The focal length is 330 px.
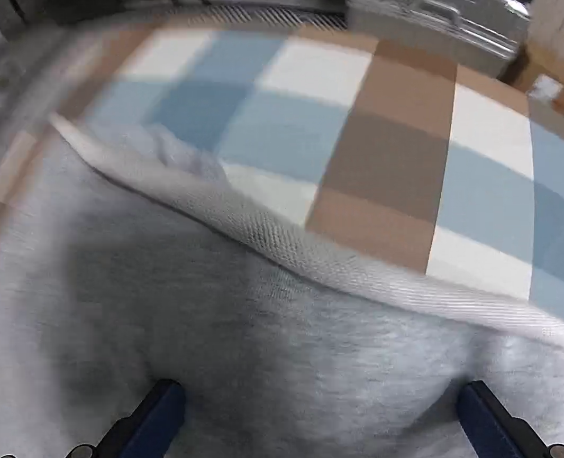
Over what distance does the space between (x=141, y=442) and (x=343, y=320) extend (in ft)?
0.267

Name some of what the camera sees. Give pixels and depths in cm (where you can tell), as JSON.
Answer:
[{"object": "ribbed hem", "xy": [367, 271], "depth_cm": 11.6}, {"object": "silver suitcase", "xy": [435, 10]}, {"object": "cardboard box", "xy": [553, 74], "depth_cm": 62.9}]

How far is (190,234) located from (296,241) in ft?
0.143

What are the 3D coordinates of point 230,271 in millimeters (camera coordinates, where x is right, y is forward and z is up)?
(-20, 124, -16)

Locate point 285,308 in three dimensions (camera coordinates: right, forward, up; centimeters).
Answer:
(0.1, 11.6, -2.9)

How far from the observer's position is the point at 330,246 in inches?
4.86

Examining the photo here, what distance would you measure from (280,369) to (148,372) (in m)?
0.052

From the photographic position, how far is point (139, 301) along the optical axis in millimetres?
121

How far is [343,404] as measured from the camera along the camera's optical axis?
0.101m

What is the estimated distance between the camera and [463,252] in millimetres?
127

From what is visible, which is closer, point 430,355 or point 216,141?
point 430,355

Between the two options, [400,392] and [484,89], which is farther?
[484,89]

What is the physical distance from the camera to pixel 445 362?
0.335 ft

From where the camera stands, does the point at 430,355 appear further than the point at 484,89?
No

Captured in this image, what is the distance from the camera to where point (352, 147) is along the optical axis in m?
0.151

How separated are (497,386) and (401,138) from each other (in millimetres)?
125

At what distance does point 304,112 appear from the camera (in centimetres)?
16.2

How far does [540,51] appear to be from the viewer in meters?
0.647
